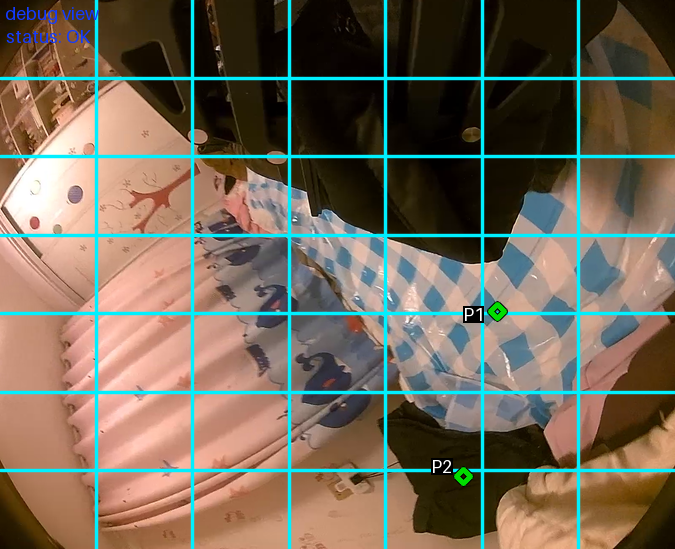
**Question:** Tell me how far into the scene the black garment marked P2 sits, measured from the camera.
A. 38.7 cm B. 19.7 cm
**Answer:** A. 38.7 cm

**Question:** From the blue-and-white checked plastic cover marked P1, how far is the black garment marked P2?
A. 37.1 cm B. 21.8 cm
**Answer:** A. 37.1 cm

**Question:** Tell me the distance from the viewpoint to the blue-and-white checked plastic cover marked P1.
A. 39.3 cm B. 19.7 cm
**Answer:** A. 39.3 cm

